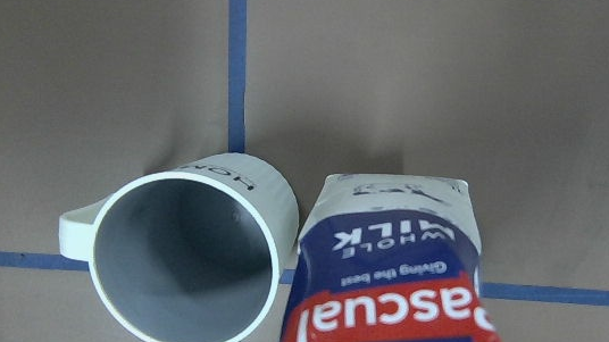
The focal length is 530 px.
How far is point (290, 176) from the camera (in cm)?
31.4
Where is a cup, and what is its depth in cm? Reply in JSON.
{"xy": [185, 250], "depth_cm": 31.8}
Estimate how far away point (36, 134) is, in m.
0.316
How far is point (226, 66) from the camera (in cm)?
30.0
